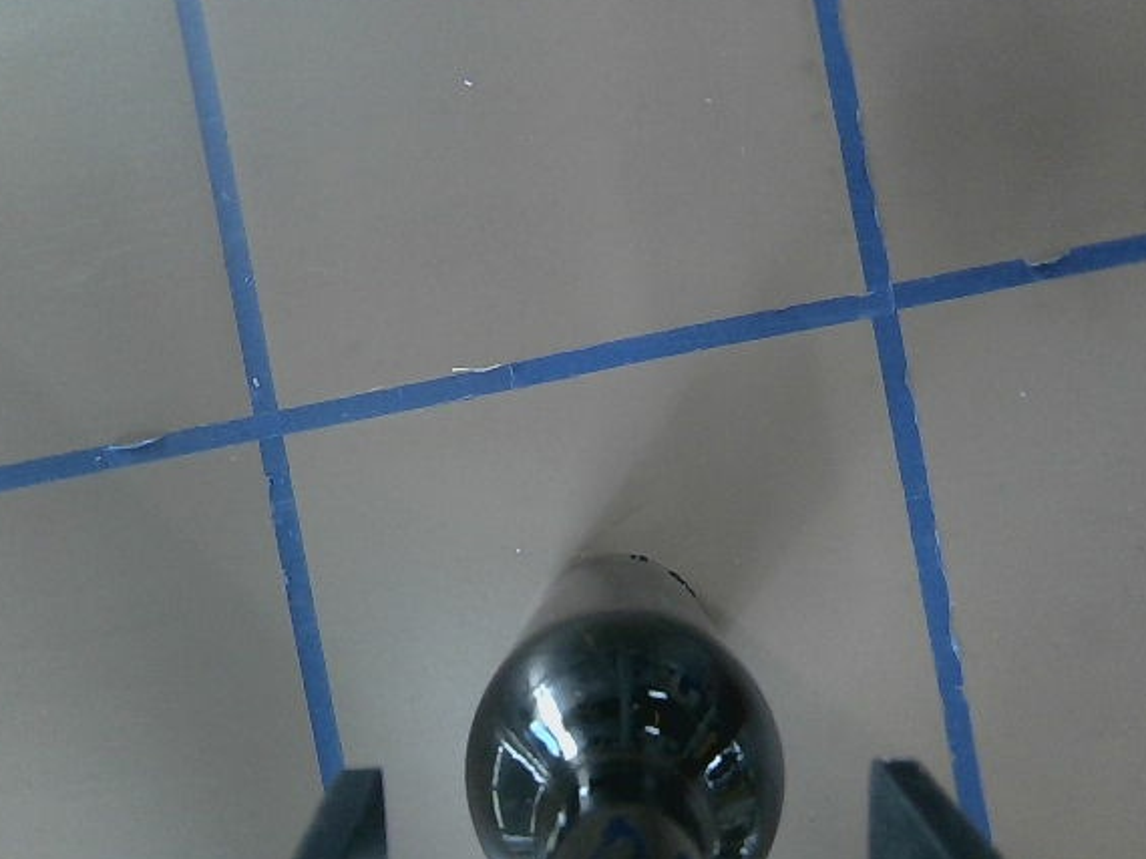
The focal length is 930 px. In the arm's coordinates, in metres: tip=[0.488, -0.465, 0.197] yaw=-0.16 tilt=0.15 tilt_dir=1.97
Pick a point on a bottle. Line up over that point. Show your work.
Bottle: at (622, 745)
Where the gripper would land: (623, 796)
Error right in the picture ≈ 0.000 m
Error up in the picture ≈ 0.002 m
Picture right, in the arm's axes = (cos(yaw), sin(yaw)) = (cos(-0.16), sin(-0.16)) = (0.987, -0.159)
Picture up, in the arm's axes = (-sin(yaw), cos(yaw)) = (0.159, 0.987)
Move = error right × picture right + error up × picture up = 0.000 × (0.987, -0.159) + 0.002 × (0.159, 0.987) = (0.000, 0.002) m
New position = tip + move = (0.488, -0.465) + (0.000, 0.002) = (0.488, -0.463) m
Distance to move = √(0.000² + 0.002²) = 0.002 m
Lined up to begin with (within 0.02 m)? 0.002 < 0.02, so yes
